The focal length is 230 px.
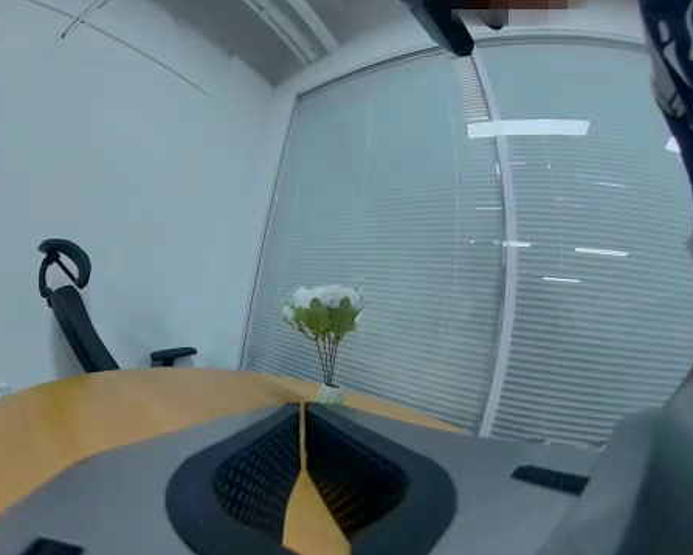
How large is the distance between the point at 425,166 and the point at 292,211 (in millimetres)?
654

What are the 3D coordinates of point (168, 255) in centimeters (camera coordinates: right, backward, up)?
(-86.9, -94.9, 12.5)

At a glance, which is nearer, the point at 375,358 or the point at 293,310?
the point at 293,310

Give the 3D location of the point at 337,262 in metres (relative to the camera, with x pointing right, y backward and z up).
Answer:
(-0.038, -0.979, 0.062)

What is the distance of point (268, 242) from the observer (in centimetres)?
119.3

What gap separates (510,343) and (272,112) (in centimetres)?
185.7

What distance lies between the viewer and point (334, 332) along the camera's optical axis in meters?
0.383

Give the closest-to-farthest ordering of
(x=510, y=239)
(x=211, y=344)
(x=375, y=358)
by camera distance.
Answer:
(x=510, y=239) → (x=375, y=358) → (x=211, y=344)

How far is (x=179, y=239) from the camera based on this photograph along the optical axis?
0.995 meters

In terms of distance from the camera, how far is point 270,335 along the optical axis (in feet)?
3.491

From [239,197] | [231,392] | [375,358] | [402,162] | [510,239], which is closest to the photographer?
[231,392]

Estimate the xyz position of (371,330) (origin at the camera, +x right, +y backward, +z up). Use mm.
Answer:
(94, -855, -195)

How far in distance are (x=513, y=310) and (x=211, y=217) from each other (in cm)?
140.8

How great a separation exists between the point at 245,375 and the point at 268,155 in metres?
1.272

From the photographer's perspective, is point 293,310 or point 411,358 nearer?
point 293,310

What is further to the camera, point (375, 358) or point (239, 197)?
point (239, 197)

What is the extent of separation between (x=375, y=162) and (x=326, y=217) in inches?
12.96

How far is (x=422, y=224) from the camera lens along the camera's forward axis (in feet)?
2.792

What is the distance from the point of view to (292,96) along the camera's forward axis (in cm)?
135.9

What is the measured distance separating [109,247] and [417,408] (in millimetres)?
1397

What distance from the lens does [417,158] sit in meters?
0.906

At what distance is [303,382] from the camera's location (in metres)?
0.761

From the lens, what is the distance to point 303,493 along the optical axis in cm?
24.4
